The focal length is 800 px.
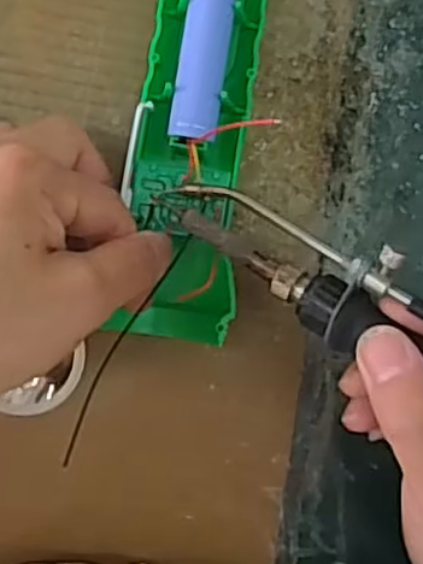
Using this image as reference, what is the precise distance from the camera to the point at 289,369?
1.075 ft

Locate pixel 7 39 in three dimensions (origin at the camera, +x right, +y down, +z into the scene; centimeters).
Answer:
(-7.9, -9.5, 30.8)

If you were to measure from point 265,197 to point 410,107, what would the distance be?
2.89 inches

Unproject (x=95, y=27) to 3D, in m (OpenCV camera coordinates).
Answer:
(-0.046, -0.101, 0.310)

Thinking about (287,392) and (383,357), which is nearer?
(383,357)

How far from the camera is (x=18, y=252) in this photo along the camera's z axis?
0.758ft

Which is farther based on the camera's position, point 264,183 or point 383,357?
point 264,183

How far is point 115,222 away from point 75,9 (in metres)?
0.10

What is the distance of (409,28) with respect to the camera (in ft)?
1.06

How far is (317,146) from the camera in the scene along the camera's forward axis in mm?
320

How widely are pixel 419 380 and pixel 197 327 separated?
9.2 centimetres

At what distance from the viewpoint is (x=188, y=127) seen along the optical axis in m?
0.29

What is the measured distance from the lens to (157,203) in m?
0.29

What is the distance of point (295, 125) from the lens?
319mm

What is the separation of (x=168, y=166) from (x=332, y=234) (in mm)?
77

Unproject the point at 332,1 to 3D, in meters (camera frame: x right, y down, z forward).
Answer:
(0.049, -0.115, 0.314)

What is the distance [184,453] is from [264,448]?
32mm

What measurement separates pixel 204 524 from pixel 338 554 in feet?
0.19

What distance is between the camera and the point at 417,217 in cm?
33.1

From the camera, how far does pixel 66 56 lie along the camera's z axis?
30.9cm

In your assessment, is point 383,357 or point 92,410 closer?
point 383,357
